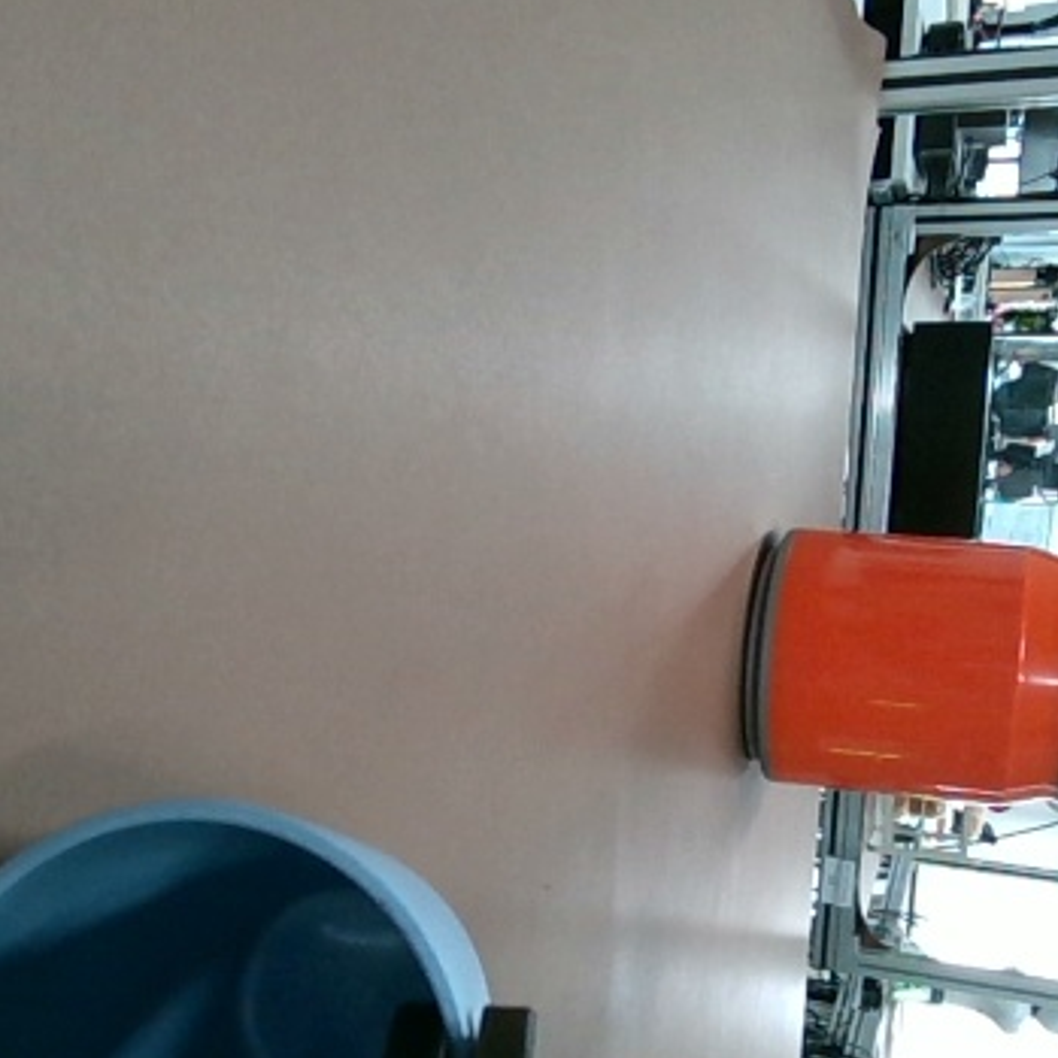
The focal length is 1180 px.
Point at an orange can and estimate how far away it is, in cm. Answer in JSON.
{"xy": [907, 662], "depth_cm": 71.5}
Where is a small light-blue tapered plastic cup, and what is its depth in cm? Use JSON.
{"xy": [174, 980], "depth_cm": 19.8}
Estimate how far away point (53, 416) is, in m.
0.186
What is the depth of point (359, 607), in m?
0.284
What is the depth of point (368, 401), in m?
0.280
